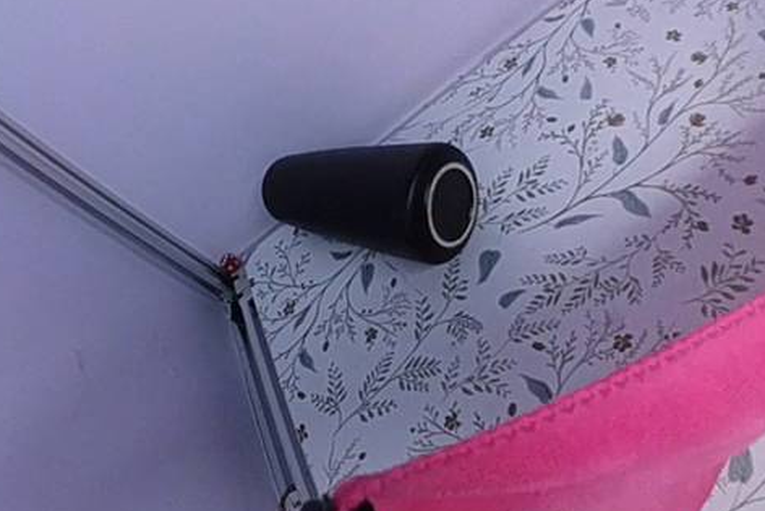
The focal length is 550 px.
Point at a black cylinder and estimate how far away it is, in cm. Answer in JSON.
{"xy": [402, 200], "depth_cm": 40.6}
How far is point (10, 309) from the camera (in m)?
0.362
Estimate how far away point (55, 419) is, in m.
0.336
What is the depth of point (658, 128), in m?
0.404
